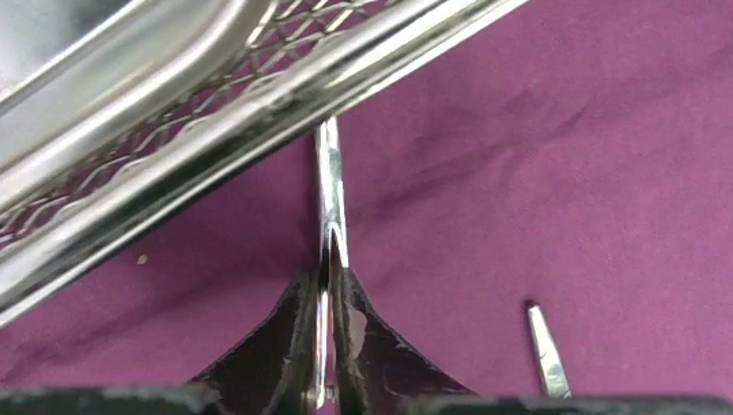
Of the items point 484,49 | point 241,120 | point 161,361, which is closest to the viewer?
point 241,120

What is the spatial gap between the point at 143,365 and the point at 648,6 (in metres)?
0.155

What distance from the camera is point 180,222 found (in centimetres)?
13.8

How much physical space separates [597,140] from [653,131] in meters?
0.015

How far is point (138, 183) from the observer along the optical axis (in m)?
0.062

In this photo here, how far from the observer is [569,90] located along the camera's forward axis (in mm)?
142

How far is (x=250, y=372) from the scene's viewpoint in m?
0.082

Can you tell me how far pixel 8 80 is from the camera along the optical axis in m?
0.108

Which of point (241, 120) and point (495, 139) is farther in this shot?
point (495, 139)

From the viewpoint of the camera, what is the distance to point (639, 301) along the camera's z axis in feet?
0.613

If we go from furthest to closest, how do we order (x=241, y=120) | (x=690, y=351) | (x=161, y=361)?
1. (x=690, y=351)
2. (x=161, y=361)
3. (x=241, y=120)

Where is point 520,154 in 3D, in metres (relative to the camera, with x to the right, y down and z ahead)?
(0.038, -0.013, 0.148)

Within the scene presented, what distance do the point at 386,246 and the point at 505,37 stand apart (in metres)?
0.059

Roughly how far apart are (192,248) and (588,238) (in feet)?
0.355

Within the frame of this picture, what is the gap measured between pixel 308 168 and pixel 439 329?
6.8 centimetres

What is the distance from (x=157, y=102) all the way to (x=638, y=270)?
0.505 ft

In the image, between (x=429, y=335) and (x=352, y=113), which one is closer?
(x=352, y=113)

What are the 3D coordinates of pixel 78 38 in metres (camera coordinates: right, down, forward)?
(-0.055, -0.032, 0.108)

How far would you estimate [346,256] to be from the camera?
0.498 ft

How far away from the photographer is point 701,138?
15.8cm

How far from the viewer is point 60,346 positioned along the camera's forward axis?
0.486 feet

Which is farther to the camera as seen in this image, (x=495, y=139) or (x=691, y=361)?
(x=691, y=361)

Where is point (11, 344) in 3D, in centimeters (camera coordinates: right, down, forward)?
(-9.1, 3.5, 14.5)
